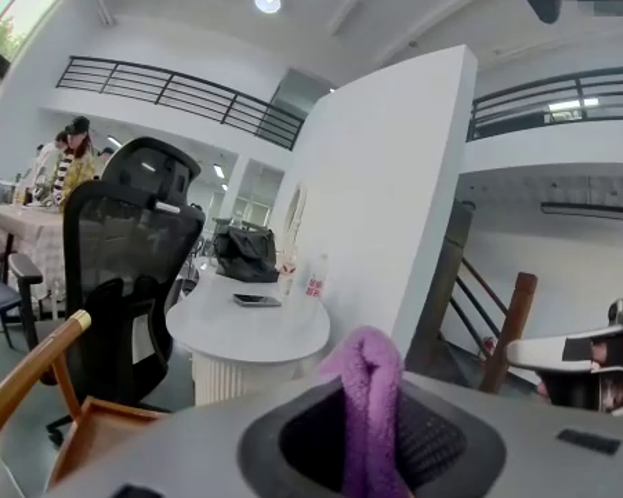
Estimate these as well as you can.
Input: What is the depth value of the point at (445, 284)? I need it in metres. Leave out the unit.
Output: 0.592
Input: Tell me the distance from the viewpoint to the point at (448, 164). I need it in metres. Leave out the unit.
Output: 0.548
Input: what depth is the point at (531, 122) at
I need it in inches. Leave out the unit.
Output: 52.7
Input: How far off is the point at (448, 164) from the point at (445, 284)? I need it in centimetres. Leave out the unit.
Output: 40.2
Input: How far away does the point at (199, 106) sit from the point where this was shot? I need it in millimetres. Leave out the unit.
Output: 3473
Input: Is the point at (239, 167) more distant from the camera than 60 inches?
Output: yep
